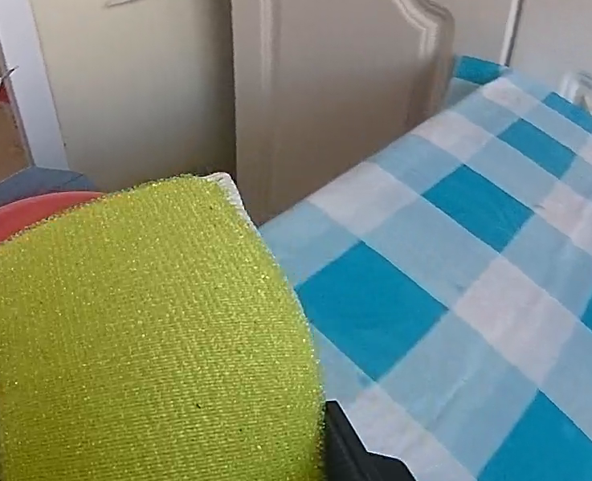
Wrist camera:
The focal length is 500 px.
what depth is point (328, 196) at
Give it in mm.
269
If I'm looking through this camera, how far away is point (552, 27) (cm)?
39.1
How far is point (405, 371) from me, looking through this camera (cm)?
19.7
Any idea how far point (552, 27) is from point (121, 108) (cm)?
61.5
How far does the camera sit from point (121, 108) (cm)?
72.4
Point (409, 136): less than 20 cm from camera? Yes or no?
no
